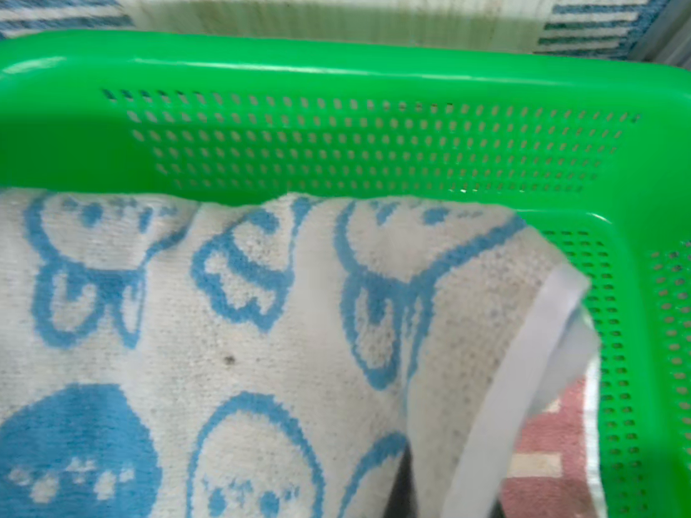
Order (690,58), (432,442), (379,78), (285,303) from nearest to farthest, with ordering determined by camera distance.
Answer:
1. (432,442)
2. (285,303)
3. (379,78)
4. (690,58)

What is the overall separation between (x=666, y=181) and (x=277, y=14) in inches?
9.51

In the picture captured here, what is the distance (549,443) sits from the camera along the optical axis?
0.192 meters

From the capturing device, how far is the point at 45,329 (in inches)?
6.23

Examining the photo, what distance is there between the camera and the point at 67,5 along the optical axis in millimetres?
255

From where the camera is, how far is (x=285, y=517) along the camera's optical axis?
139 millimetres

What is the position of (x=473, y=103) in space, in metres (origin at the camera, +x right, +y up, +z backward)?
(0.059, 0.067, -0.182)

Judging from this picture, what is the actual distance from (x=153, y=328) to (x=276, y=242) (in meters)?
0.047

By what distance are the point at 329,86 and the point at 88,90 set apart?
0.098 meters

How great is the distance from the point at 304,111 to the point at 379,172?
55mm

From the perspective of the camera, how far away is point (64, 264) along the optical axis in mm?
161

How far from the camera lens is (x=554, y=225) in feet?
0.806

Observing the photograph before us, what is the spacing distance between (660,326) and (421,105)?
18.3 cm

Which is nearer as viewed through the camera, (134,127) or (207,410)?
(207,410)

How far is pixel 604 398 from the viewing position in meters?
0.227

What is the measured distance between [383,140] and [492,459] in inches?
6.71

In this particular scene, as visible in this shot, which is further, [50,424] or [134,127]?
[134,127]

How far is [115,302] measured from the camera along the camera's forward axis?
0.161 m

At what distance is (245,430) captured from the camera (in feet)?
0.479

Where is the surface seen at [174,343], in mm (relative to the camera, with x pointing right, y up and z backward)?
(-52, -25, -156)

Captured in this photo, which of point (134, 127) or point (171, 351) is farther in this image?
point (134, 127)

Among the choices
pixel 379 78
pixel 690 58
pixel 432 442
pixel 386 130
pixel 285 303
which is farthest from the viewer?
pixel 690 58

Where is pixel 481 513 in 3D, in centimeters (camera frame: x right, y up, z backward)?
(2.0, -3.4, -6.1)
